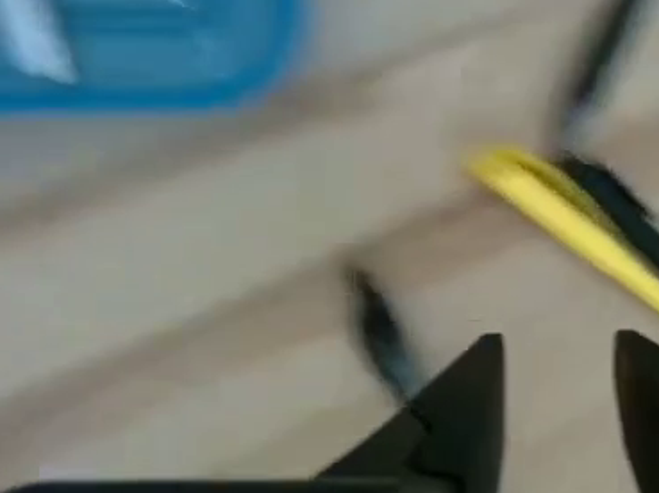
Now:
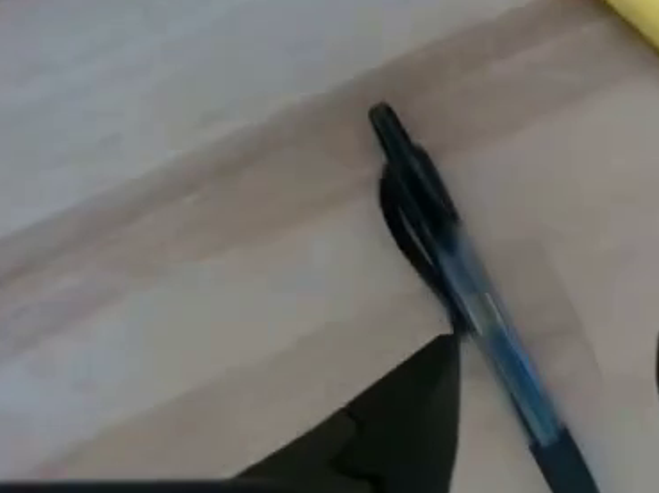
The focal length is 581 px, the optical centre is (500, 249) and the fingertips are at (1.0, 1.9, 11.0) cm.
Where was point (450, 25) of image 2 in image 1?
[398, 213]
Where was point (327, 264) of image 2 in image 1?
[309, 375]
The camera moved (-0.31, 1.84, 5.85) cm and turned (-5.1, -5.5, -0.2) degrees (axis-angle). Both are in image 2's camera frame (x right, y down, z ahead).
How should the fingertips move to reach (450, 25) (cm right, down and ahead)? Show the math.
Match in image 1: (398, 213)
Lens distortion: small
Without the rotation = (398, 213) rotated by (5.1, 5.5, 0.2) degrees = (454, 161)
Disparity in y = 161 - 25 = 136 px
Pixels from centre = 161 - 249 = -88 px
Depth = (focal length · move down - pixels from centre · move ahead) / disparity = (581 · 1.84 - (-88) · 5.85) / 136 = (1069.04 - (-514.8)) / 136 = 1583.84 / 136 = 11.6 cm
Right of the camera = (x - centre x) · depth / focal length = (450 - 500) · 11.6 / 581 = -1.0 cm
Down from the camera = (y - centre y) · depth / focal length = (25 - 249) · 11.6 / 581 = -4.5 cm
From the fingertips = (right, down, depth) - fingertips = (-1.0, -4.5, 11.6) - (1.0, 1.9, 11.0) = (-2.0, -6.4, 0.6) cm
Is that point where the fingertips would close? no
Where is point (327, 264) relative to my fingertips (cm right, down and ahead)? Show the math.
Match in image 1: (309, 375)
Lens distortion: small
Without the rotation = (309, 375) rotated by (5.1, 5.5, 0.2) degrees = (371, 319)
Disparity in y = 319 - 264 = 55 px
Pixels from centre = 319 - 249 = 70 px
Depth = (focal length · move down - pixels from centre · move ahead) / disparity = (581 · 1.84 - 70 · 5.85) / 55 = (1069.04 - 409.5) / 55 = 659.54 / 55 = 12.0 cm
Right of the camera = (x - centre x) · depth / focal length = (327 - 500) · 12.0 / 581 = -3.6 cm
Down from the camera = (y - centre y) · depth / focal length = (264 - 249) · 12.0 / 581 = 0.3 cm
From the fingertips = (right, down, depth) - fingertips = (-3.6, 0.3, 12.0) - (1.0, 1.9, 11.0) = (-4.6, -1.6, 1.0) cm
Is that point where the fingertips would close? no
